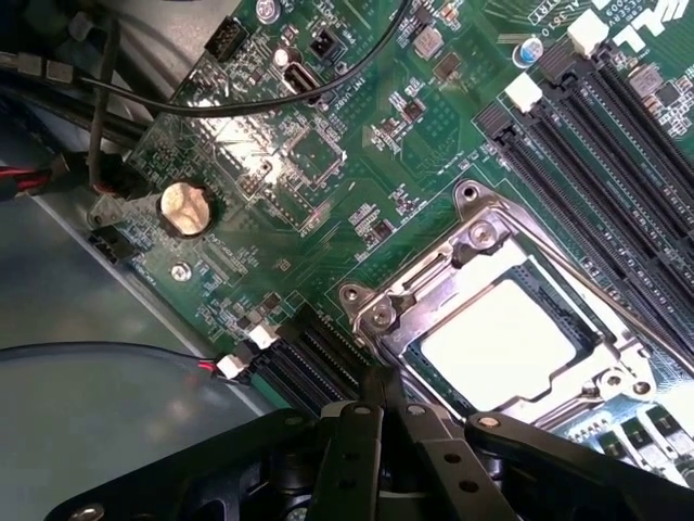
The distance from the camera to the spot at pixel [477, 344] is 15.3cm.
The spot at pixel [305, 392] is at a depth of 18.0cm.
The scene depth at the spot at pixel [440, 125] is 14.0cm.
The spot at pixel [105, 352] lies at a distance from the spot at pixel [305, 392] of about 7.8cm.
